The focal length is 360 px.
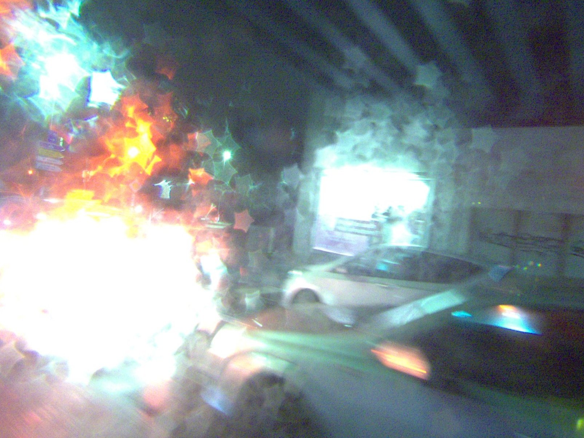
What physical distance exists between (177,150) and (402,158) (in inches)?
2236

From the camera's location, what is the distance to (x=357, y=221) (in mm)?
11695

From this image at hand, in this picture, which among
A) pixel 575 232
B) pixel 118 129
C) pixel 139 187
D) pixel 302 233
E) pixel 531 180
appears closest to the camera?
pixel 575 232

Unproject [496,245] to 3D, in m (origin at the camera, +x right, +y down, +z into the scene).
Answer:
(5.56, 0.70, 9.67)

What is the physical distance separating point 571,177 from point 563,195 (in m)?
0.47

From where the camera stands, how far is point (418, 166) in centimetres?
1092

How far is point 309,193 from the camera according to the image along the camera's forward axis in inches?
507

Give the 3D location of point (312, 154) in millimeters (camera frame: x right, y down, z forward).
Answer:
(728, -2207, 12939)

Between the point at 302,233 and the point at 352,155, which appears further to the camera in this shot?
the point at 302,233

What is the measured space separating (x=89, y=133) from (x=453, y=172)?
27.6 meters

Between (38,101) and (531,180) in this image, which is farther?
(38,101)

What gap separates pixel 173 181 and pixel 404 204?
57.4m

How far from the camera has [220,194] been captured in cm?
7493

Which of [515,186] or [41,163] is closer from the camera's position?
[515,186]

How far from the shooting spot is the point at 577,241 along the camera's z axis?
8.76 meters

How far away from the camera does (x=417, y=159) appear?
10953 millimetres

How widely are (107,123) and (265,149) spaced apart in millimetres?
41082

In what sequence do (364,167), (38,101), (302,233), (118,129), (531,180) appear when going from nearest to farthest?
1. (531,180)
2. (364,167)
3. (302,233)
4. (38,101)
5. (118,129)

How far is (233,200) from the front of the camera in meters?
74.7

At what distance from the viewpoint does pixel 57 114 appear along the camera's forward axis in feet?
89.0

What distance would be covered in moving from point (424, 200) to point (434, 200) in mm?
282

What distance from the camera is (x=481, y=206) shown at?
32.6 ft

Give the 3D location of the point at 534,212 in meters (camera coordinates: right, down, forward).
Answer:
(6.32, -0.15, 9.29)
